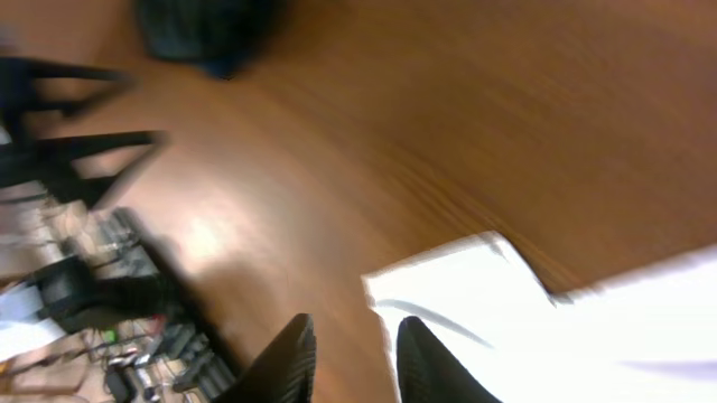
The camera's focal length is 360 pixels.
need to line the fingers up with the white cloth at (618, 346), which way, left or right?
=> right
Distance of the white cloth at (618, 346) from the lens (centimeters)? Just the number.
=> 32
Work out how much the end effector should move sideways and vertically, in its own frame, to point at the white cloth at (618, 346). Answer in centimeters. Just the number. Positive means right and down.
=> 23, 18
